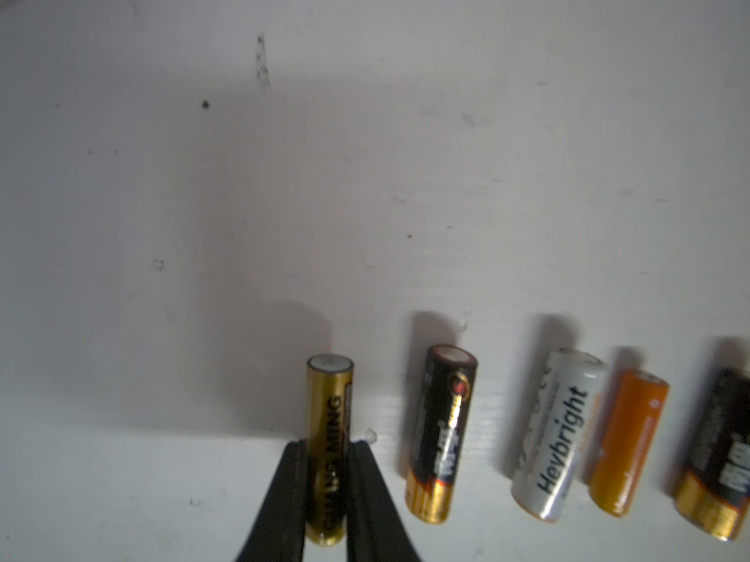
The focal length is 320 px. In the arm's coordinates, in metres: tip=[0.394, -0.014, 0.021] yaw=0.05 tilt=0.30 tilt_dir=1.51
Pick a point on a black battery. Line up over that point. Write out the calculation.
Black battery: pixel (443, 428)
Where the gripper would land: (330, 454)
Error right in the picture ≈ 0.033 m
Error up in the picture ≈ 0.010 m
Picture right, in the arm's axes = (cos(yaw), sin(yaw)) = (cos(0.05), sin(0.05)) = (0.999, 0.050)
Picture up, in the arm's axes = (-sin(yaw), cos(yaw)) = (-0.050, 0.999)
Move = error right * picture right + error up * picture up = 0.033 * (0.999, 0.050) + 0.010 * (-0.050, 0.999) = (0.032, 0.012) m
New position = tip + move = (0.394, -0.014) + (0.032, 0.012) = (0.426, -0.002) m
Distance to move = sqrt(0.032^2 + 0.012^2) = 0.034 m
Lined up already (within 0.02 m)? 0.034 >= 0.02, so no
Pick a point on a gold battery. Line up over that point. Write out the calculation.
Gold battery: pixel (329, 395)
Where the gripper would land: (330, 454)
Error right in the picture ≈ 0.000 m
Error up in the picture ≈ 0.024 m
Picture right, in the arm's axes = (cos(yaw), sin(yaw)) = (cos(0.05), sin(0.05)) = (0.999, 0.050)
Picture up, in the arm's axes = (-sin(yaw), cos(yaw)) = (-0.050, 0.999)
Move = error right * picture right + error up * picture up = 0.000 * (0.999, 0.050) + 0.024 * (-0.050, 0.999) = (-0.001, 0.024) m
New position = tip + move = (0.394, -0.014) + (-0.001, 0.024) = (0.393, 0.010) m
Distance to move = sqrt((-0.001)^2 + 0.024^2) = 0.024 m
Lined up already (within 0.02 m)? 0.024 >= 0.02, so no
